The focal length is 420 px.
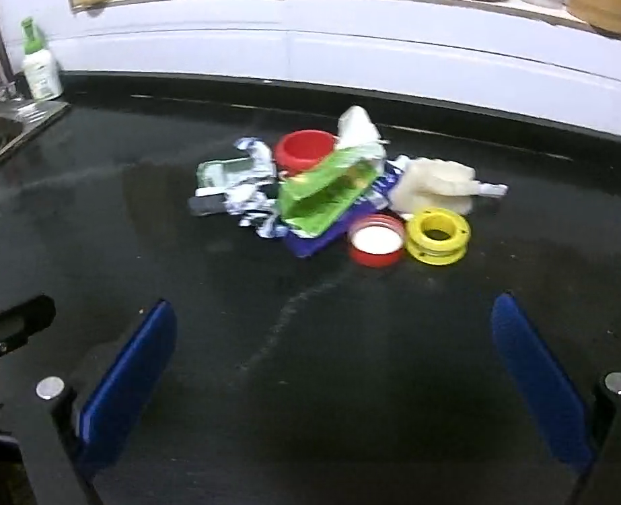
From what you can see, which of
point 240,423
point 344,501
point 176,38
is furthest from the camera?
point 176,38

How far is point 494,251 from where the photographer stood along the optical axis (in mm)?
354

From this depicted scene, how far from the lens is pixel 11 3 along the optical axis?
2.008 ft

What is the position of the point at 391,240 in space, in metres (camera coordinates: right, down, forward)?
(0.072, -0.010, 0.361)

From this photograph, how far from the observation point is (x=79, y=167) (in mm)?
495

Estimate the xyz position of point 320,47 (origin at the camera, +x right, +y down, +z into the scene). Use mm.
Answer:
(11, -262, 486)

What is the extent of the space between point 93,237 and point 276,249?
0.203 metres

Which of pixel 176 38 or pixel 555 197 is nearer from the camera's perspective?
pixel 555 197

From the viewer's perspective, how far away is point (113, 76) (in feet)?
2.086

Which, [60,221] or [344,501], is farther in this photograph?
[60,221]

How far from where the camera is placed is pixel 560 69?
38.5cm

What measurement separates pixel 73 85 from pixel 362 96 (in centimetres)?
59.8

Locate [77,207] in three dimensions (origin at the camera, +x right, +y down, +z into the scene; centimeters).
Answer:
(-27.9, -4.3, 43.6)

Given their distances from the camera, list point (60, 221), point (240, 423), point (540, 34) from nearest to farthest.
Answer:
point (240, 423)
point (540, 34)
point (60, 221)

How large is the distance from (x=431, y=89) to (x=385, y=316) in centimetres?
30.8

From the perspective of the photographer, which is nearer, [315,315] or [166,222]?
[315,315]

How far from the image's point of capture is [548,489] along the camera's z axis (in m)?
0.207

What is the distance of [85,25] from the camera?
590 millimetres

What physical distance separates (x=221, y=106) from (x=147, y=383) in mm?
559

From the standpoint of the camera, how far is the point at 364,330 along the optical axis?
313 millimetres

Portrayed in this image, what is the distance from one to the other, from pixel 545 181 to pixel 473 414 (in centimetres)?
29.6

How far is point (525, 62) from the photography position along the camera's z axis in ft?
1.305

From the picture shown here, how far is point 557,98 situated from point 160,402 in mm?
519
